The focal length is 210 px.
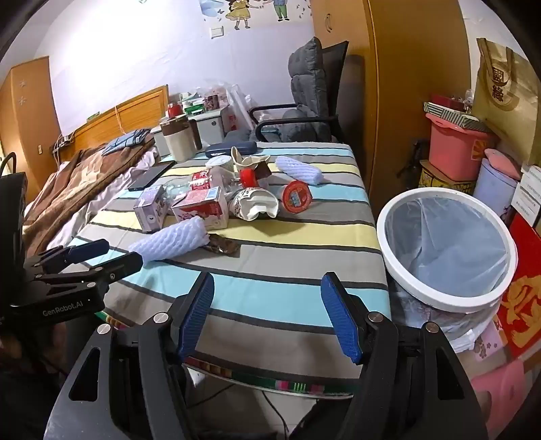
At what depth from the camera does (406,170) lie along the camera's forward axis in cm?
70.4

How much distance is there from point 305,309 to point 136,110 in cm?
165.9

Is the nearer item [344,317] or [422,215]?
[344,317]

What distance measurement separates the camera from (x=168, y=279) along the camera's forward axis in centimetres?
23.0

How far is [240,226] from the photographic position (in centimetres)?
29.6

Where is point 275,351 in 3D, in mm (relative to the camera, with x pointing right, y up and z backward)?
(9, -108, -155)

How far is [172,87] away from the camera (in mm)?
1165

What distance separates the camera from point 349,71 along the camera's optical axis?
627mm

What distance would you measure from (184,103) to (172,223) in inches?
43.74

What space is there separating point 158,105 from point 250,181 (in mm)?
1349

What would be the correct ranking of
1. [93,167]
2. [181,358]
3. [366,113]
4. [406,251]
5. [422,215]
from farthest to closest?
[93,167] → [366,113] → [406,251] → [422,215] → [181,358]

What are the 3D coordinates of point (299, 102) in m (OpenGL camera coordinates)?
(0.160, 0.557, -0.823)

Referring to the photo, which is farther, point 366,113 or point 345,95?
point 345,95

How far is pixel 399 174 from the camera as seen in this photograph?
0.723 meters

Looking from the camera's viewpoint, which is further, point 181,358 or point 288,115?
point 288,115

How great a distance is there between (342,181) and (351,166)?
8.4 centimetres

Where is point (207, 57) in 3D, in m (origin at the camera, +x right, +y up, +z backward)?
(-0.393, 1.150, -1.049)

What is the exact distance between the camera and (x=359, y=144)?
2.442ft

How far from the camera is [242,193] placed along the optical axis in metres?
0.285

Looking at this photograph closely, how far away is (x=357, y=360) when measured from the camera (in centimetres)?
6.2

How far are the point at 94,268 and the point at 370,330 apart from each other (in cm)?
18.8

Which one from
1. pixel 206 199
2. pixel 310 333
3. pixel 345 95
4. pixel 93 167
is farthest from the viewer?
pixel 93 167

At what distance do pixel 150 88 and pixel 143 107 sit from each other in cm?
18.2
